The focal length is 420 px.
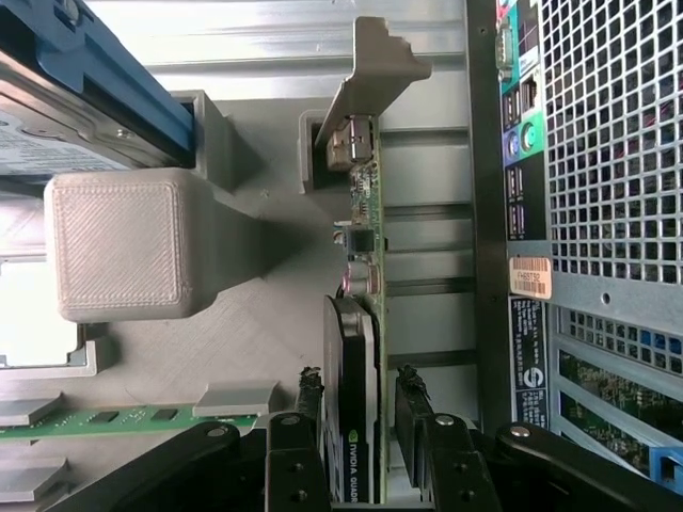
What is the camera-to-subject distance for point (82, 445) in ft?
0.711

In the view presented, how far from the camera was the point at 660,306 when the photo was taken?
0.375 feet

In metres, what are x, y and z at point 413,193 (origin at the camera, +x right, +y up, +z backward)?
(0.039, 0.036, -0.225)

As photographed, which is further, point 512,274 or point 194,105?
point 512,274

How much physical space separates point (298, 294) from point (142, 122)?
11.4 cm

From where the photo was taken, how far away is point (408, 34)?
0.728 feet

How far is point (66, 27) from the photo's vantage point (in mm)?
90

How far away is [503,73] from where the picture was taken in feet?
0.638

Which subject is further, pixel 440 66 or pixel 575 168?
pixel 440 66

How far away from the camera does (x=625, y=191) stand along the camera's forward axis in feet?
0.412

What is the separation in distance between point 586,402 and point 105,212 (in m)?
0.196

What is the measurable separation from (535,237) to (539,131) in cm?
4.4

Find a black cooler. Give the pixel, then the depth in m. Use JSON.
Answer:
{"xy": [368, 257], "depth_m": 0.149}

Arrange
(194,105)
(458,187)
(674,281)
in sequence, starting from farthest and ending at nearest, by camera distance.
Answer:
1. (458,187)
2. (194,105)
3. (674,281)

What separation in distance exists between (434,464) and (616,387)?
4.55 inches

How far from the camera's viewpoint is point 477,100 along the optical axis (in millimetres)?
205

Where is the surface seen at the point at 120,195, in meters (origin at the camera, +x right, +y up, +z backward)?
(-0.041, 0.012, -0.077)

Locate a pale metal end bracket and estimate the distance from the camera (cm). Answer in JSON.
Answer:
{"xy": [372, 75], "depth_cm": 9.9}

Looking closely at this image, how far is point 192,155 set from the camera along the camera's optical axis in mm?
178
